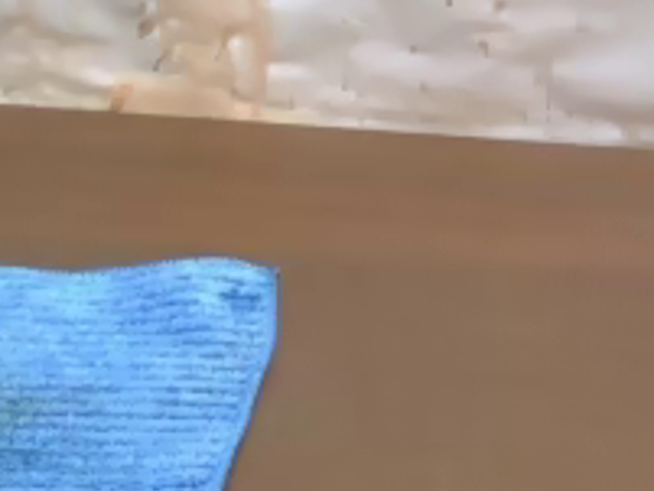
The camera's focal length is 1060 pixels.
Query: From where this photo was taken, how far away is the spot at pixel [95, 40]?
1: 61 centimeters 2: 124 centimeters
Result: 1
Query: From where this photo was taken, how far away is the spot at pixel [577, 447]?
1: 37 centimeters 2: 21 centimeters
Result: 1
Query: Along the viewing direction, how far away is the spot at pixel [170, 274]?
1: 46 centimeters 2: 5 centimeters 3: 10 centimeters 4: 21 centimeters
Result: 1
Query: Compute the norm of the vector from the spot at pixel [95, 40] to the spot at pixel [258, 86].
1: 5 centimeters 2: 13 centimeters 3: 9 centimeters 4: 6 centimeters
Result: 3
Query: Who is nearer to the camera, the spot at pixel [43, 359] or the spot at pixel [235, 219]?
1: the spot at pixel [43, 359] 2: the spot at pixel [235, 219]
Result: 1
Query: The spot at pixel [258, 86] is how far from the camera?
1: 61 centimeters 2: 127 centimeters
Result: 1
